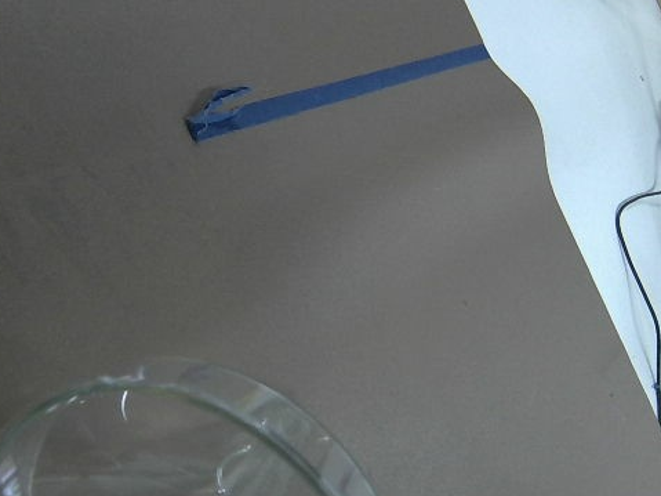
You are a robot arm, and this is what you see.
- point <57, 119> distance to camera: 8.7 inches.
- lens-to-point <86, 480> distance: 7.6 inches.
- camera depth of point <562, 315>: 14.6 inches.
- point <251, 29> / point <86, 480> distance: 7.8 inches.
